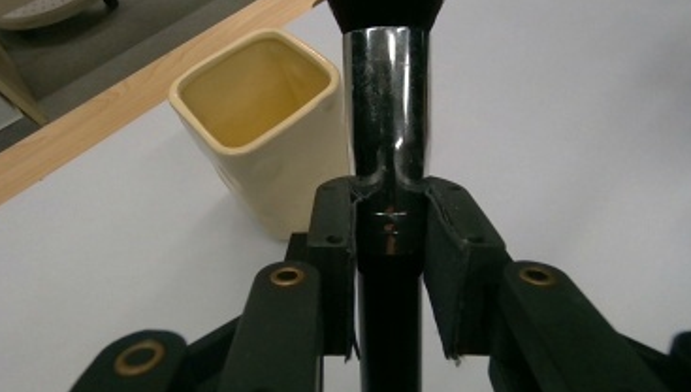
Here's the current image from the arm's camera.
If you stretched a string from the makeup brush seen at (386, 132) straight to the spot at pixel (597, 164), how long would it be? 273 mm
Depth-wise, how much farther is the spot at pixel (627, 127) than the makeup brush seen at (386, 132)? 221 mm
depth of the spot at pixel (383, 387) 96 mm
Depth estimate for the spot at pixel (343, 147), please. 262 mm
What is the range offset of the spot at pixel (106, 61) behind the spot at pixel (595, 377)? 1427 mm
Depth estimate for the spot at pixel (503, 185), please. 299 mm
